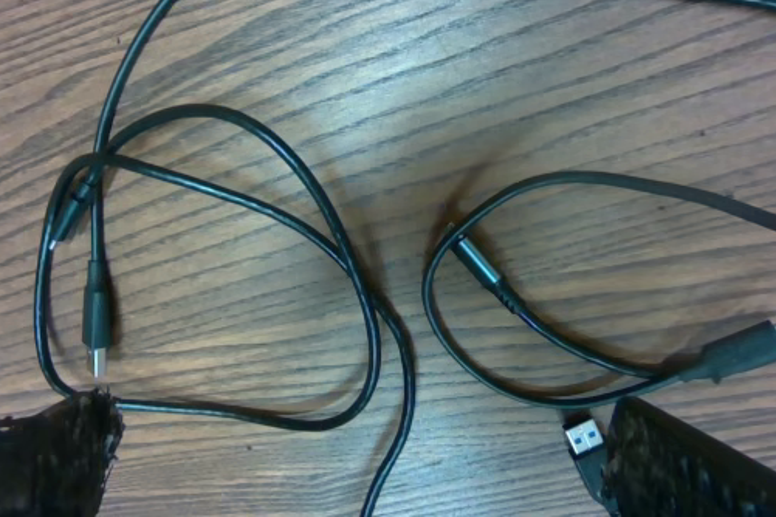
**Question:** fingertips—the thicker connector near (753, 347) distance in cm? Use a full sentence.
**Answer:** Right now, the thicker connector near (753, 347) is 15.4 cm from the gripper tips.

**Question:** Along the gripper's forward direction, how far do the fingertips have left to the small plug near (96, 324) in cm? Use a full sentence.
**Answer:** Projected onto the approach axis, the distance from the fingertips to the small plug near (96, 324) comes to 10.3 cm.

**Question:** Tell me which way, left or right, the TCP should go for the small plug near (96, 324). Use a full sentence.
**Answer:** Relative to the end effector, the small plug near (96, 324) falls on the left.

